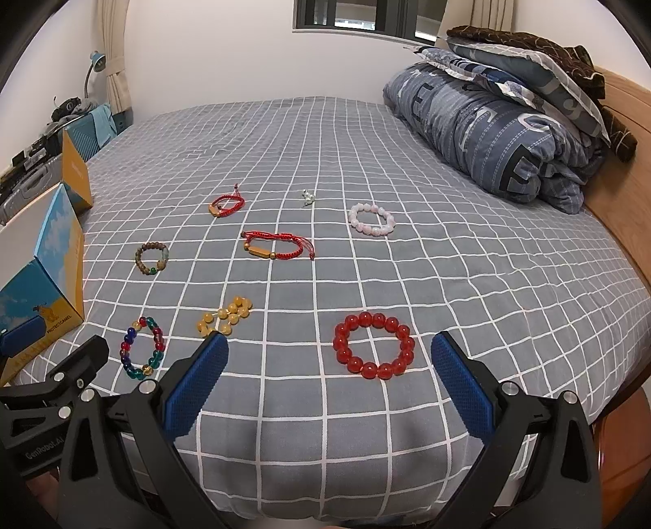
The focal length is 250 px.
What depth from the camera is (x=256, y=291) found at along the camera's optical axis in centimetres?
25.3

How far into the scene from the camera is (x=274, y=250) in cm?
30.0

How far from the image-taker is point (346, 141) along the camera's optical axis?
0.703 meters

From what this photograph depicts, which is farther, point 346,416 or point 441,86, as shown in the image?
point 441,86

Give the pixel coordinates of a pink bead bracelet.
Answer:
(371, 219)

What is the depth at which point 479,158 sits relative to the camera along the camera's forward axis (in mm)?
481

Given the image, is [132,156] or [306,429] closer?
[306,429]

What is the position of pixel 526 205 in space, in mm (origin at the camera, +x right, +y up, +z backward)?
(482, 149, -470)

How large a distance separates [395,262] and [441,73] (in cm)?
82.6

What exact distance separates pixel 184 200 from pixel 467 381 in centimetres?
48.1

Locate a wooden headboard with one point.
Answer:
(623, 171)

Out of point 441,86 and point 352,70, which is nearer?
point 441,86

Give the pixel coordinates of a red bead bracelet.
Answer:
[373,351]

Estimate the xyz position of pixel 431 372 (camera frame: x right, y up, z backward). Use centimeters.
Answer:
(8.7, -9.5, -19.5)

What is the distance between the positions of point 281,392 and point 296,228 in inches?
8.69

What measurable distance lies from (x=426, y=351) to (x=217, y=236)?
29.0 cm

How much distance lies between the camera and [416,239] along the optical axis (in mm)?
334

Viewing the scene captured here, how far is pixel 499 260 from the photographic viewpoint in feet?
1.004

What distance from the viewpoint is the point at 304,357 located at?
0.204m

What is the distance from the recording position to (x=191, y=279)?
256 millimetres
